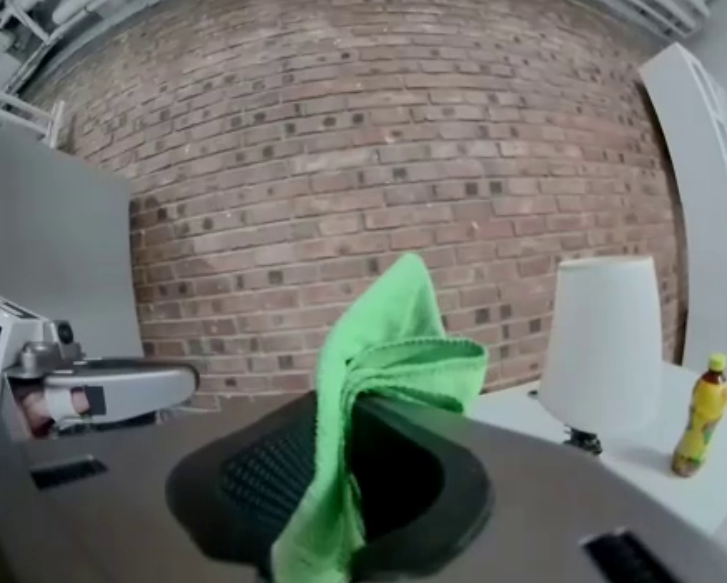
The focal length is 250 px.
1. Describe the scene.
A gripper with dark pads is in the foreground with a bright green cloth at its jaws. Behind it is a brick wall, with a white-shaded lamp and a yellow bottle on a white surface to the right. Part of another grey and white device is visible on the left.
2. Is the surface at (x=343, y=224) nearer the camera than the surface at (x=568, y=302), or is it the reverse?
the surface at (x=568, y=302)
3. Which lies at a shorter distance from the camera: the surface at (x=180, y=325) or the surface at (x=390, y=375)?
the surface at (x=390, y=375)
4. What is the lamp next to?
The lamp is next to a yellow bottle on a white surface.
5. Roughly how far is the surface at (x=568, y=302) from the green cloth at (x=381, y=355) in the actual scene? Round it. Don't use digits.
twenty-seven centimetres
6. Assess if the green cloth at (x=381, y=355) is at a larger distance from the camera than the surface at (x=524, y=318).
no
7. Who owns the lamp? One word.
Unknown
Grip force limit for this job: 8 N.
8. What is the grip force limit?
8 N
